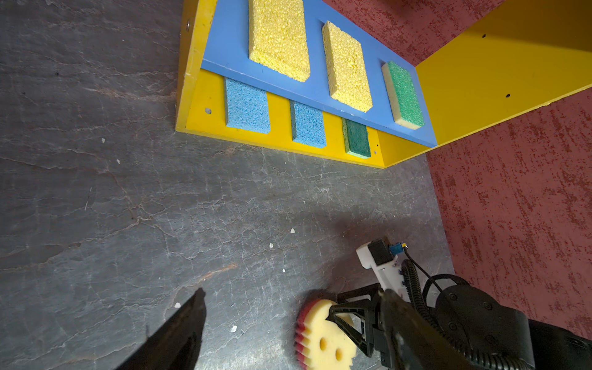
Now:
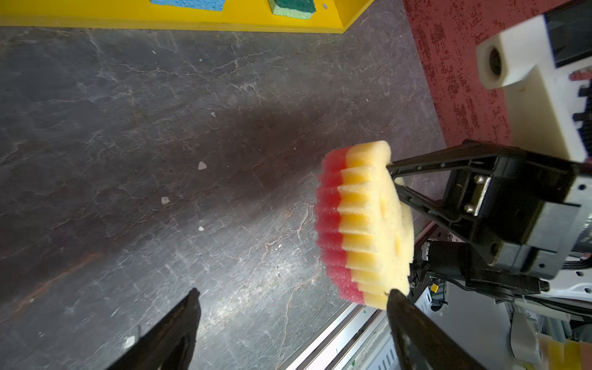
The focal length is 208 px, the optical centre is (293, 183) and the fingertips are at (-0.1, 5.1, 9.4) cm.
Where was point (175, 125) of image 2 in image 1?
[285, 203]
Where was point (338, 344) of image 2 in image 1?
out of view
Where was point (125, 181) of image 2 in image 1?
[257, 228]
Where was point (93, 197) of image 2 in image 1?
[242, 232]
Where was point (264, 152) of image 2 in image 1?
[325, 233]
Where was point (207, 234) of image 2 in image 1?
[285, 275]
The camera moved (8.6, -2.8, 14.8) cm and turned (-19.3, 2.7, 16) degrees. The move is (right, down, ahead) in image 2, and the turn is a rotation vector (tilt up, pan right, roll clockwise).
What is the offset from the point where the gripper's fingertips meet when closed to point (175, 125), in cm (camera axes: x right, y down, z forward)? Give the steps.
In image 1: (285, 203)
Lens distortion: small
With the camera's turn undone = (285, 203) rotated by (19.3, -2.7, -16) degrees = (271, 136)
Shift in x = 271 - 175 = 96 px
Pixels from centre = 271 - 293 = -22 px
Depth = (focal length × move right - pixels from centre × move ahead) / shift = (208 × 8.6 - (-22) × 14.8) / 96 = (1788.8 - (-325.6)) / 96 = 2114.4 / 96 = 22.0 cm
Right of the camera ≈ -12.4 cm
Down from the camera ≈ -5.8 cm
From the fingertips = (right, down, depth) - fingertips = (-12.4, -5.8, 22.0) - (-0.1, 5.1, 9.4) = (-12.3, -10.9, 12.6) cm
Between the fingers? no
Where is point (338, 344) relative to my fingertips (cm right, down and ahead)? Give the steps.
In image 1: out of view, so can't triangulate
Depth by eye ≈ 28.7 cm
Right of the camera ≈ 6.2 cm
Down from the camera ≈ 20.8 cm
From the fingertips = (right, down, depth) - fingertips = (6.2, 20.8, 28.7) - (-0.1, 5.1, 9.4) = (6.3, 15.7, 19.3) cm
Between the fingers? no
